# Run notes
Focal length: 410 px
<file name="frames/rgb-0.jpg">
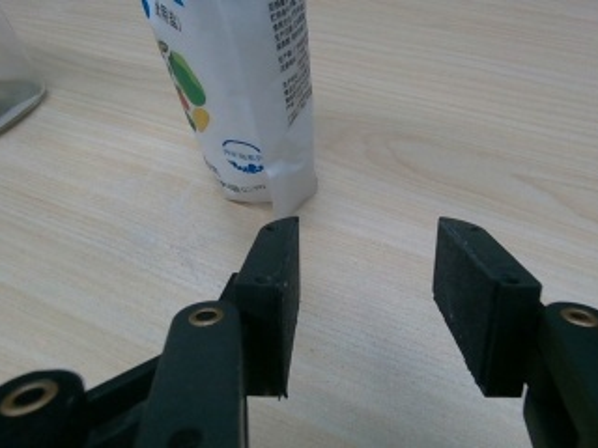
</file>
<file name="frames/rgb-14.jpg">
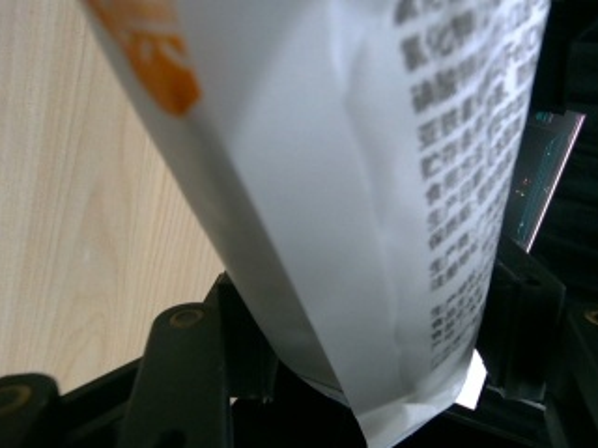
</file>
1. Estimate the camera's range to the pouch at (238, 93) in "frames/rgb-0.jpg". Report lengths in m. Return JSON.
{"result_m": 0.137}
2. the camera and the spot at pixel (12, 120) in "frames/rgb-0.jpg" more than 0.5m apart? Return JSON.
{"result": false}
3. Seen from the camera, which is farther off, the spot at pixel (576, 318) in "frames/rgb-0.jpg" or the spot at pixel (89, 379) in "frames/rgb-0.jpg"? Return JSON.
{"result": "spot at pixel (89, 379) in \"frames/rgb-0.jpg\""}
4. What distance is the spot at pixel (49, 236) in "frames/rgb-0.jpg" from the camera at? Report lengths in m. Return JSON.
{"result_m": 0.195}
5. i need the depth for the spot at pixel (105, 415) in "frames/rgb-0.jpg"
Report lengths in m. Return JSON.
{"result_m": 0.064}
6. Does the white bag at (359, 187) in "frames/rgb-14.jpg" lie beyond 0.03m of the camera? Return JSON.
{"result": true}
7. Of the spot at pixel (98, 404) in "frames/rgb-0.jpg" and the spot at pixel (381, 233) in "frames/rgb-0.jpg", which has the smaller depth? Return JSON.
{"result": "spot at pixel (98, 404) in \"frames/rgb-0.jpg\""}
